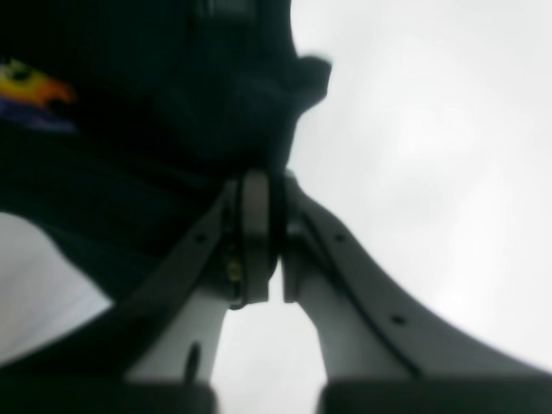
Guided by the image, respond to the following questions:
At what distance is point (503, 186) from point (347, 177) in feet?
0.42

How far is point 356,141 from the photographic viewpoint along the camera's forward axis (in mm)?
251

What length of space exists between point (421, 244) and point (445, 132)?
3.69 inches

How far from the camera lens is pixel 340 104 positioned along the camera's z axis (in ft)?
0.84

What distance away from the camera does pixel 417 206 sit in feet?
0.81

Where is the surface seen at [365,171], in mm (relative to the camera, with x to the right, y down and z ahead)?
(71, -28, 248)

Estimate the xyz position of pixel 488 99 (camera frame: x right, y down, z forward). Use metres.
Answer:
(0.178, -0.090, 0.265)

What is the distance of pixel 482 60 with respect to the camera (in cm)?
26.9

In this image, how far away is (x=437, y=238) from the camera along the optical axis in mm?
246

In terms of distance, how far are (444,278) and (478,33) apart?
8.38 inches

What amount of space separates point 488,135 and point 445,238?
0.312ft

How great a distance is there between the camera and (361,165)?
24.9 cm

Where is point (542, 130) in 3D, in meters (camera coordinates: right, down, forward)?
(0.224, -0.064, 0.265)

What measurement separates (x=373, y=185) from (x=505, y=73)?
15.6 cm

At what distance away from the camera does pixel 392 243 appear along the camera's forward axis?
0.24 metres

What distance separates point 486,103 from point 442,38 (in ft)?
0.22

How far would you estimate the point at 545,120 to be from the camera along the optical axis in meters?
0.27

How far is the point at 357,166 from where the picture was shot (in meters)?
0.25
